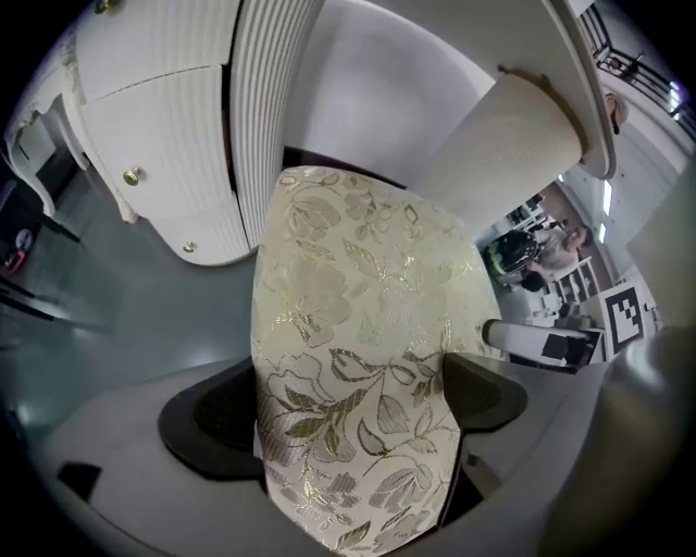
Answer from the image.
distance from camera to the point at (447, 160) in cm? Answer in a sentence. In camera coordinates, the point at (447, 160) has a depth of 33.5 cm.
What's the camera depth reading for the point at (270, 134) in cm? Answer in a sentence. The point at (270, 134) sits 22.2 cm from the camera.
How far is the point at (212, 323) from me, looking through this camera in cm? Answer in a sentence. From the look of it, the point at (212, 323) is 35.9 cm from the camera.
